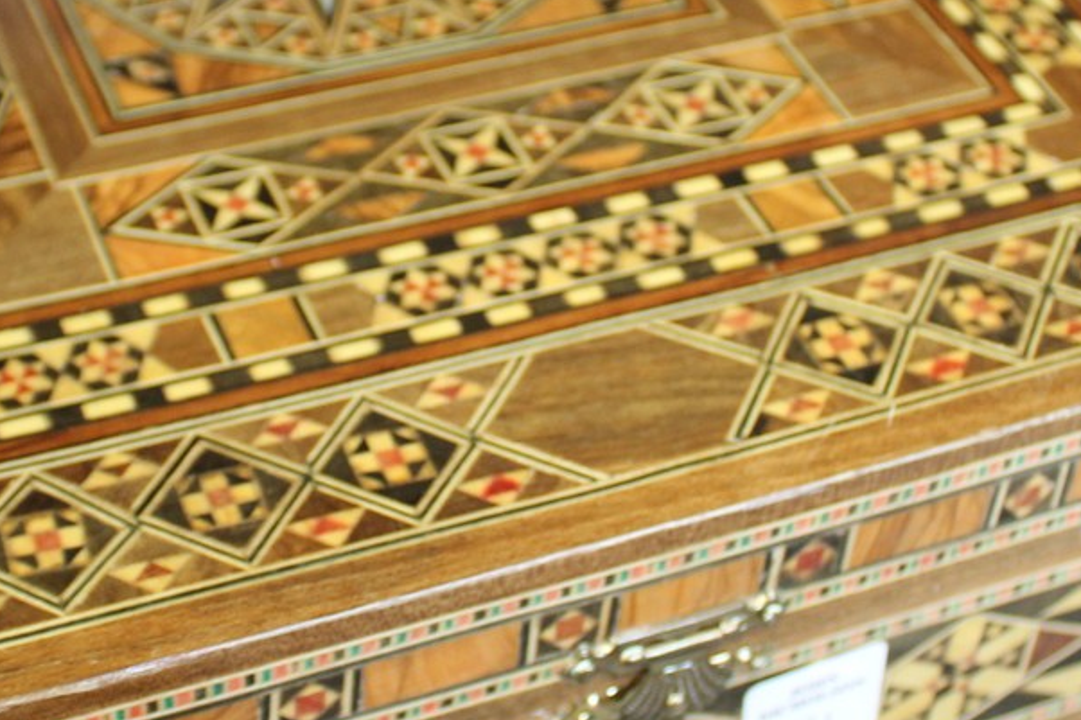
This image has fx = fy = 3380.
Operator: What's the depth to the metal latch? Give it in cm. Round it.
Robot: 55 cm
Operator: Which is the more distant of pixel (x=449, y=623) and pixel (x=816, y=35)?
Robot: Pixel (x=816, y=35)
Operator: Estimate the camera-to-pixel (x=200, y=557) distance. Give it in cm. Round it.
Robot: 52 cm
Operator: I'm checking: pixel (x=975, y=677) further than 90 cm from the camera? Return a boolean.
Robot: False
